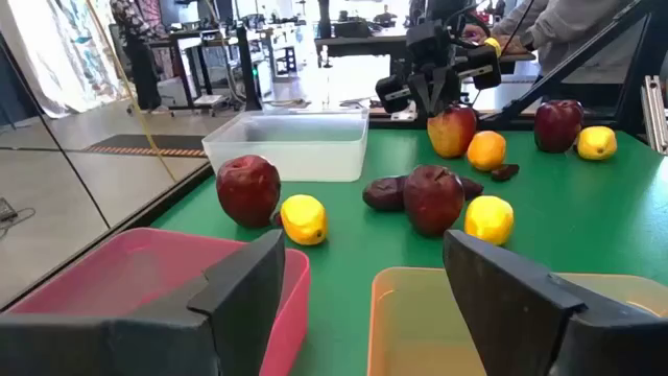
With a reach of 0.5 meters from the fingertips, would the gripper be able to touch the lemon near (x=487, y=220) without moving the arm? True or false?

true

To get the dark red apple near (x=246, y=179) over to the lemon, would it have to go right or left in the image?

right

